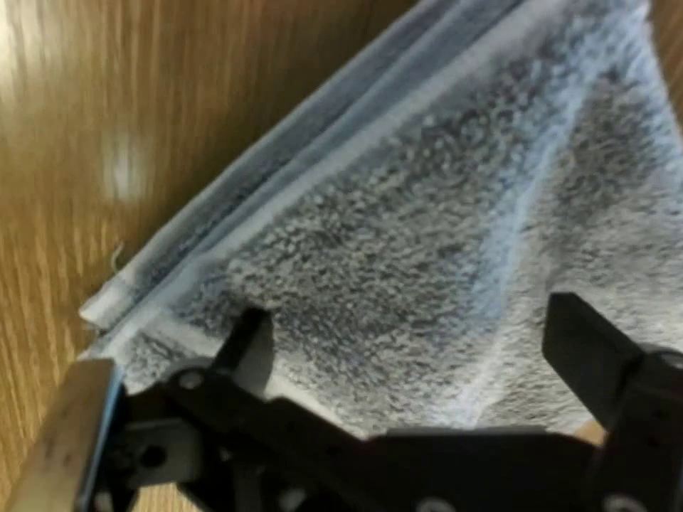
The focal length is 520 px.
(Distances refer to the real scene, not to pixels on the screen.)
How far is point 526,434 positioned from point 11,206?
13.5cm

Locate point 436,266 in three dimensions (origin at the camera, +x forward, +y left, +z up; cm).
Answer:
(15.8, -2.8, -0.3)

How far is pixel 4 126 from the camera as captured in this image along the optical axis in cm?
12.3

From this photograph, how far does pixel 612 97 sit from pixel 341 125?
0.076 meters

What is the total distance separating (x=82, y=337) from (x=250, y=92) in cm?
9.8

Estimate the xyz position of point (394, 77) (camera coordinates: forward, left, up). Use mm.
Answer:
(131, -13, 45)

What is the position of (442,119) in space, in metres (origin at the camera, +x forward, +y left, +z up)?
(0.133, -0.025, 0.035)

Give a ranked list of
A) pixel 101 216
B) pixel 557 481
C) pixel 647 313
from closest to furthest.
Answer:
1. pixel 557 481
2. pixel 101 216
3. pixel 647 313

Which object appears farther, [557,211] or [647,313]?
[647,313]

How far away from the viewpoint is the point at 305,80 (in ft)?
0.441

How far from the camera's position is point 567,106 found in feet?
0.461

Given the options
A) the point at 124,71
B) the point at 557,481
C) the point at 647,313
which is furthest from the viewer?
the point at 647,313

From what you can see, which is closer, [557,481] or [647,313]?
[557,481]

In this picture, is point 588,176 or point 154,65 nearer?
point 154,65

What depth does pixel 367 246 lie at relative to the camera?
0.498 feet

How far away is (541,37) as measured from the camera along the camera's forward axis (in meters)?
0.128

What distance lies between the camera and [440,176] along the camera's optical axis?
14.1 cm

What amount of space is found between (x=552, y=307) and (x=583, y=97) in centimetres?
6.0

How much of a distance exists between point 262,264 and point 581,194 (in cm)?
10.0

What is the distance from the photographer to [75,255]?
148 millimetres

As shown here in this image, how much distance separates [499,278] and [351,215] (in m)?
0.056

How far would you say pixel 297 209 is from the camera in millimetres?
140

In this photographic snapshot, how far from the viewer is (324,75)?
135mm
